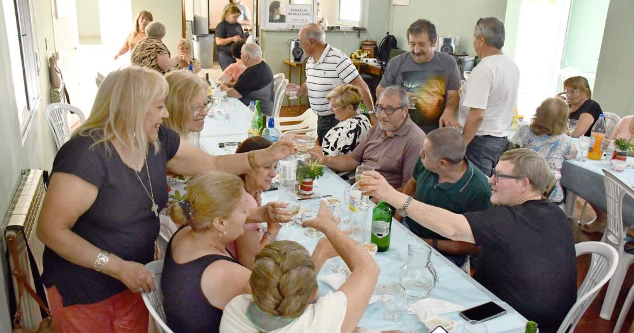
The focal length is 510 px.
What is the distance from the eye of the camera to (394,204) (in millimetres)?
2172

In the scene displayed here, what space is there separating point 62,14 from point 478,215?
6751 millimetres

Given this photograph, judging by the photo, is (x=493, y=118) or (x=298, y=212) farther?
(x=493, y=118)

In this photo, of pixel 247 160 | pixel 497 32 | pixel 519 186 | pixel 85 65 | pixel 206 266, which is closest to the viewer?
pixel 206 266

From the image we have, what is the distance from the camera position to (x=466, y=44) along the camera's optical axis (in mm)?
7074

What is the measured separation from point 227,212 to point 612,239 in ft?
8.81

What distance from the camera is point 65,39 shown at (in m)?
7.03

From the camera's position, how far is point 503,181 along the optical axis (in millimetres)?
2117

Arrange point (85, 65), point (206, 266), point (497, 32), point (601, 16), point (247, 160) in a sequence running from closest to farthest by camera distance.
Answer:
point (206, 266), point (247, 160), point (497, 32), point (601, 16), point (85, 65)

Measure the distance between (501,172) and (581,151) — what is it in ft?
7.48

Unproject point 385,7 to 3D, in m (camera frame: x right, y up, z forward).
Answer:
(1.16, 2.69, 8.64)

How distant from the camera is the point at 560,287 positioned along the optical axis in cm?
200

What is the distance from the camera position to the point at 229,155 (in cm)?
246

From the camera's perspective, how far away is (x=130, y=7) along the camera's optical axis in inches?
357

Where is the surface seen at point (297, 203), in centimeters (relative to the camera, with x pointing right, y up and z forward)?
(-10, -20, 272)

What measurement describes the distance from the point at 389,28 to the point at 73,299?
7.70 m

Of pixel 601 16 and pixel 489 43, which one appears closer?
pixel 489 43

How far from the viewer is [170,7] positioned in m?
8.24

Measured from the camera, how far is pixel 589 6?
605 centimetres

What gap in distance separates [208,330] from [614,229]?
2.76m

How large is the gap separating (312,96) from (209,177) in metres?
3.15

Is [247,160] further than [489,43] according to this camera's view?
No

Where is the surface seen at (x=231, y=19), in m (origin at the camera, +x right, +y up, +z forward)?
(-1.36, 2.34, 8.10)
